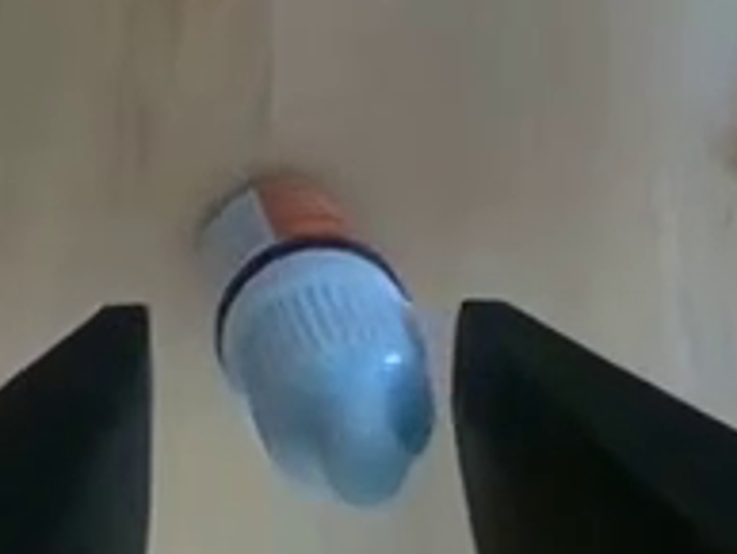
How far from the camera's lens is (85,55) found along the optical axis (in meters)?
0.13

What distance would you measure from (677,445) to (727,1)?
72 millimetres

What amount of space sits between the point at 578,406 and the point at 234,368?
40 millimetres

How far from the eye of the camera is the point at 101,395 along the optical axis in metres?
0.08

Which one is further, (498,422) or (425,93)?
(425,93)

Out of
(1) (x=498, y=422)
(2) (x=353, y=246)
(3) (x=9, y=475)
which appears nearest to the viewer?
(3) (x=9, y=475)

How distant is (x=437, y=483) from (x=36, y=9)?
0.07 m

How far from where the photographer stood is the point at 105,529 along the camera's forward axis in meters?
0.08

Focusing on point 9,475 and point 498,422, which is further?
point 498,422

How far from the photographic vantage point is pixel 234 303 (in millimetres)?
120

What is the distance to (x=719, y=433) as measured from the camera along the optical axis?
0.08m

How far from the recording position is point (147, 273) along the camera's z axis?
13.6 cm

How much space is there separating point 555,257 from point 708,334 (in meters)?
0.02

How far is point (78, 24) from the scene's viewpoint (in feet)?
0.41

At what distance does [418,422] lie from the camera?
0.11 metres

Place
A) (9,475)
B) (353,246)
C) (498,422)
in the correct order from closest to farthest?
1. (9,475)
2. (498,422)
3. (353,246)

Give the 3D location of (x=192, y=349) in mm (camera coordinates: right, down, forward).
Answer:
(-20, 8, 140)

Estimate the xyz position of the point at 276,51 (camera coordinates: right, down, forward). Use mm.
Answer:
(-10, -24, 131)

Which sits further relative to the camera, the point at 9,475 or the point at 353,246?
the point at 353,246

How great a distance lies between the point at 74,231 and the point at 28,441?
2.35 inches

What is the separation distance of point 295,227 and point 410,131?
0.68 inches

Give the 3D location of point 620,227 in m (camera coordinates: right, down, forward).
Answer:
(0.028, -0.006, 0.145)

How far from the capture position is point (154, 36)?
5.02 inches
